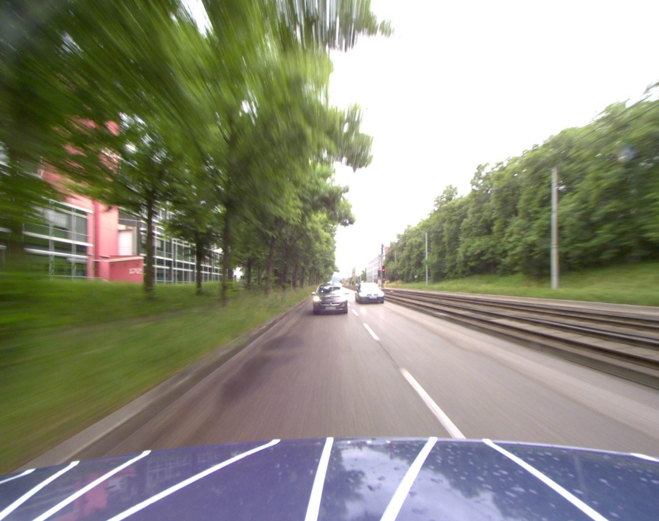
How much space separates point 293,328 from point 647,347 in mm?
9740

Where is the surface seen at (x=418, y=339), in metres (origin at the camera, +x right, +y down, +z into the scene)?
(2.51, 2.24, 8.46)

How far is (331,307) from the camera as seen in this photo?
15446 mm

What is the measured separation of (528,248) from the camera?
100ft

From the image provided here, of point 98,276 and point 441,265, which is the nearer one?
point 98,276

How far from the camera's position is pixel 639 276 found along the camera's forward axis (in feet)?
70.2

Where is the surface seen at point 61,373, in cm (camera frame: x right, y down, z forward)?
(-349, 147, 387)

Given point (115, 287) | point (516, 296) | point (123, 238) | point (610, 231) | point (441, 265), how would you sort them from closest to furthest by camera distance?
point (115, 287) < point (610, 231) < point (516, 296) < point (123, 238) < point (441, 265)

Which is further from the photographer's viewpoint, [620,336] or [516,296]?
[516,296]

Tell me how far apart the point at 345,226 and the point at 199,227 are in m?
9.87

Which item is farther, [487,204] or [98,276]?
[487,204]

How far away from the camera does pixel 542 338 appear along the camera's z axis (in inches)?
339

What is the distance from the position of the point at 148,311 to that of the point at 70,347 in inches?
386

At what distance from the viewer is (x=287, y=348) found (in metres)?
7.81

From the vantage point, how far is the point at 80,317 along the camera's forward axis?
439 inches

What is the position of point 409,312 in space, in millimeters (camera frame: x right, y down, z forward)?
(4086, 2671, 15396)

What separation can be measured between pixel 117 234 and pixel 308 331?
141 feet

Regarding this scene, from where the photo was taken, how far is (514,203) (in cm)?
3876

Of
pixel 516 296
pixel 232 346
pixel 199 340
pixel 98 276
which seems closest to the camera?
pixel 199 340

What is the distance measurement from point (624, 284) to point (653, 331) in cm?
1743

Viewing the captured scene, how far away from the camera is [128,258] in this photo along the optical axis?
38.6m

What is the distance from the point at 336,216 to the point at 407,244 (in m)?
59.7

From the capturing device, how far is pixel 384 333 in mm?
9451
